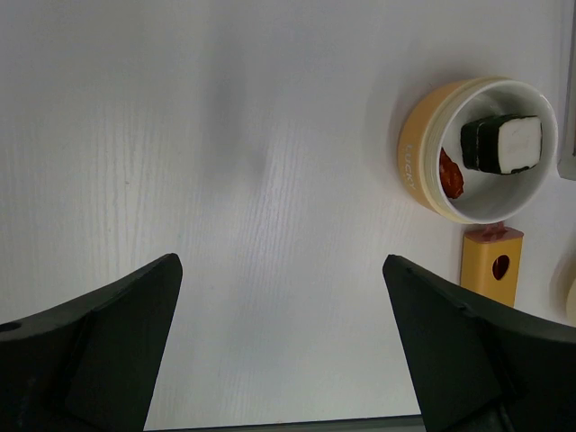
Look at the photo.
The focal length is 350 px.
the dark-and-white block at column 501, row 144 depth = 26.2 centimetres
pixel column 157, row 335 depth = 12.1 centimetres
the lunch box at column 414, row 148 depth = 27.5 centimetres
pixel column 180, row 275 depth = 15.1 centimetres
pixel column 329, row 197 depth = 30.4 centimetres
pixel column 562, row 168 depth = 34.8 centimetres
